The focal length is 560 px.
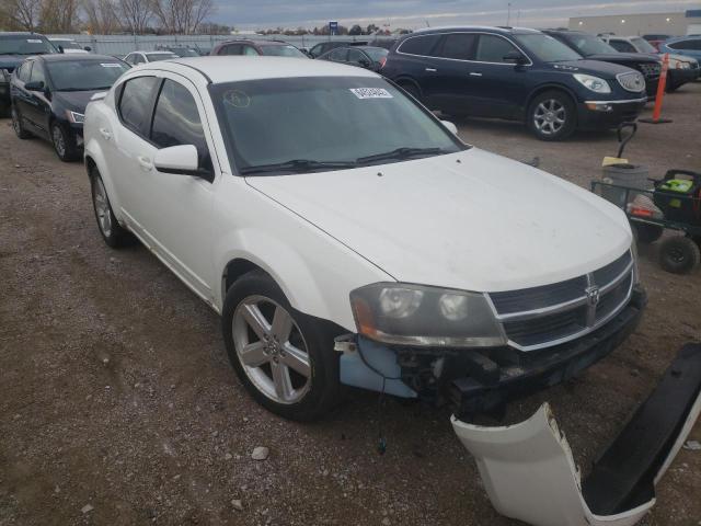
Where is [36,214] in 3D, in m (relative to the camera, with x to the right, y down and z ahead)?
(-3.46, -0.54, 6.18)

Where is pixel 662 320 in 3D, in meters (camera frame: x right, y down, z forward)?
(2.13, 0.39, 3.83)

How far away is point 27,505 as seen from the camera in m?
2.34

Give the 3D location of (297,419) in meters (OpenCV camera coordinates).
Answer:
(-0.26, 0.75, 2.70)

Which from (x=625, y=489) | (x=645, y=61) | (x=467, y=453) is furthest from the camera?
(x=645, y=61)

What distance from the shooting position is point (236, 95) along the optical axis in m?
3.25

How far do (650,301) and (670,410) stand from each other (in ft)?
5.58

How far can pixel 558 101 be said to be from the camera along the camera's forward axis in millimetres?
9438

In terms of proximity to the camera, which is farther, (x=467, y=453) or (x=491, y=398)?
(x=467, y=453)

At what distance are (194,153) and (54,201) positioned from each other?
4.58m

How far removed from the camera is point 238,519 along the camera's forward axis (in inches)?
89.4

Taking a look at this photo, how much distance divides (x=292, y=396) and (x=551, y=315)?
125cm

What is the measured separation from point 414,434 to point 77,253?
3696 mm

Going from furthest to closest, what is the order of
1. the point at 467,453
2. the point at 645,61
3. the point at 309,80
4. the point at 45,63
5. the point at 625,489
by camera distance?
the point at 645,61 > the point at 45,63 > the point at 309,80 > the point at 467,453 > the point at 625,489

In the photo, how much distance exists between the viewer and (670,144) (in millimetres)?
9703

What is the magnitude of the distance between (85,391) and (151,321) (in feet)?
2.70

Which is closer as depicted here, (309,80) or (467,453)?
(467,453)

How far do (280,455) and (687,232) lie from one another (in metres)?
3.65

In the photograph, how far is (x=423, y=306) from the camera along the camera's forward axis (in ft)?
6.98

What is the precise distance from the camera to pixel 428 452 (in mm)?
2631

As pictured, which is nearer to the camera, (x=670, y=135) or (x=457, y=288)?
(x=457, y=288)

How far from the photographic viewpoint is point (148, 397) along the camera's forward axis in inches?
119

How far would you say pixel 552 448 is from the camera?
6.01 ft
